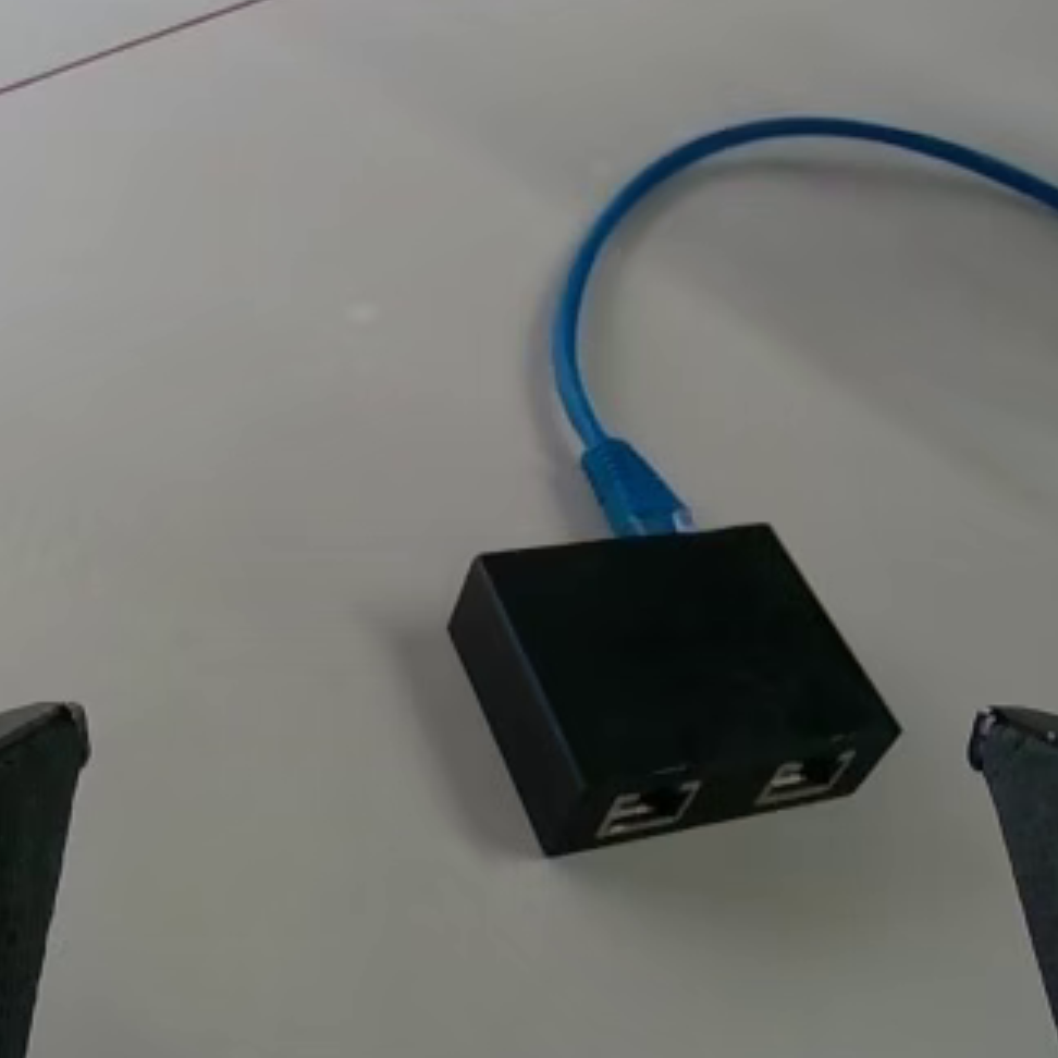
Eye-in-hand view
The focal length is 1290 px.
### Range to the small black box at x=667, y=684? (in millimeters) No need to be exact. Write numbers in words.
One hundred eighty-two millimetres

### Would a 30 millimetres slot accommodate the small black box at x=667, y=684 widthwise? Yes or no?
No

